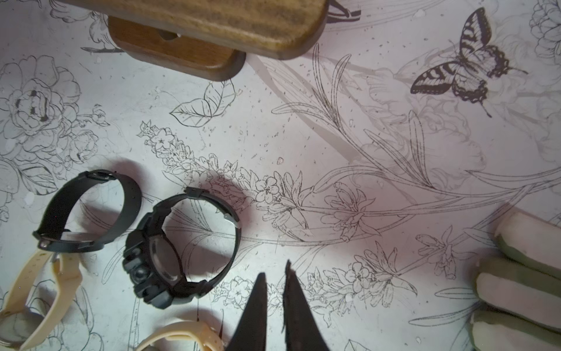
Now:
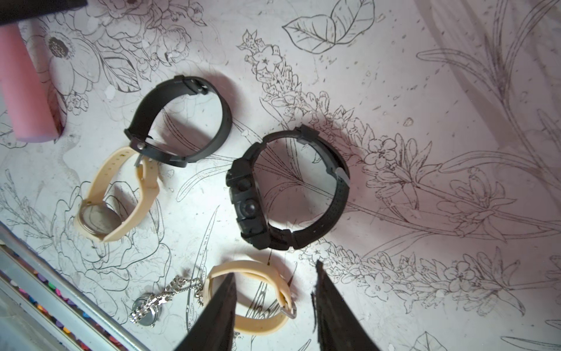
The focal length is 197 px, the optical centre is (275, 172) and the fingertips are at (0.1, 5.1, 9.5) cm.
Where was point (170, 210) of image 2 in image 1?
[97, 295]
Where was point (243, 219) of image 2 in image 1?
[137, 285]
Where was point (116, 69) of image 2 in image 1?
[34, 177]
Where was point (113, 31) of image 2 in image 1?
[29, 146]
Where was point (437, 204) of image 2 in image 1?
[321, 219]
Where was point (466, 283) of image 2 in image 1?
[365, 281]
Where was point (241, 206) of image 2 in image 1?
[133, 273]
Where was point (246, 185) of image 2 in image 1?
[136, 253]
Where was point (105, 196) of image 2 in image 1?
[28, 301]
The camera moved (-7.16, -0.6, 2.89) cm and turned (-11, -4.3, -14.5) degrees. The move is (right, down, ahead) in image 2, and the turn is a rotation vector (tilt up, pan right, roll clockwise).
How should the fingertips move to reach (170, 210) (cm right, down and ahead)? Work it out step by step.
In image 1: (97, 295)
Lens distortion: small
With the camera's turn undone = (97, 295) rotated by (11, 4.3, 14.5) degrees = (116, 203)
Parallax in x = 116 − 170 = -54 px
Pixels from centre = 116 − 275 = -159 px
Depth = (focal length × move right − pixels from centre × move ahead) / parallax = (197 × (-7.16) − (-159) × 2.89) / (-54) = (-1410.52 − (-459.51)) / (-54) = -951.01 / (-54) = 17.6 cm
Right of the camera ≈ -9.3 cm
Down from the camera ≈ 3.2 cm
Offset = (right, down, depth) − fingertips = (-9.3, 3.2, 17.6) − (0.1, 5.1, 9.5) = (-9.4, -1.9, 8.1) cm
Between the fingers? no
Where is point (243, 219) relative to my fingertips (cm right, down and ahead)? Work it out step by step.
In image 1: (137, 285)
Lens distortion: small
With the camera's turn undone = (137, 285) rotated by (11, 4.3, 14.5) degrees = (150, 205)
Parallax in x = 150 − 243 = -93 px
Pixels from centre = 150 − 275 = -125 px
Depth = (focal length × move right − pixels from centre × move ahead) / parallax = (197 × (-7.16) − (-125) × 2.89) / (-93) = (-1410.52 − (-361.25)) / (-93) = -1049.27 / (-93) = 11.3 cm
Right of the camera ≈ -1.8 cm
Down from the camera ≈ 2.5 cm
Offset = (right, down, depth) − fingertips = (-1.8, 2.5, 11.3) − (0.1, 5.1, 9.5) = (-1.9, -2.6, 1.8) cm
Between the fingers? no
